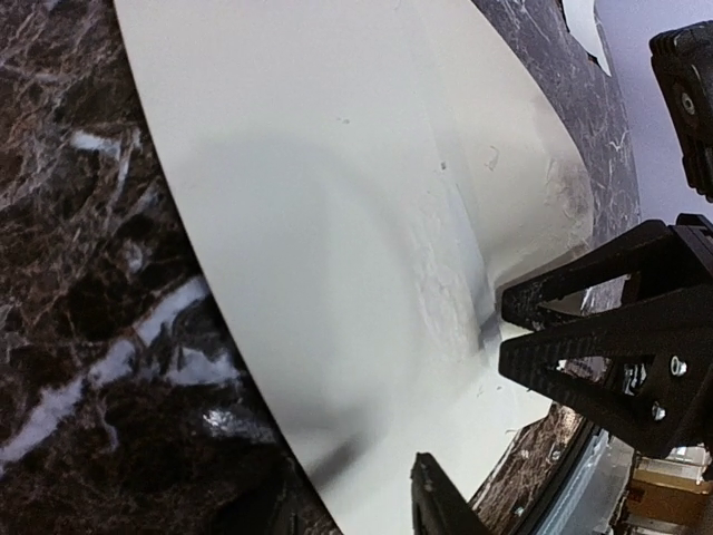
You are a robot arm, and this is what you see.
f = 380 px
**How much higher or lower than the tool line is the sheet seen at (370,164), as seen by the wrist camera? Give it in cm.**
7.1 up

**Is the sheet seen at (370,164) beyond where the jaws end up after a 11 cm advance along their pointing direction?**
no

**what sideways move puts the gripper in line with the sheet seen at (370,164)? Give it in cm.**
0.4 to the right

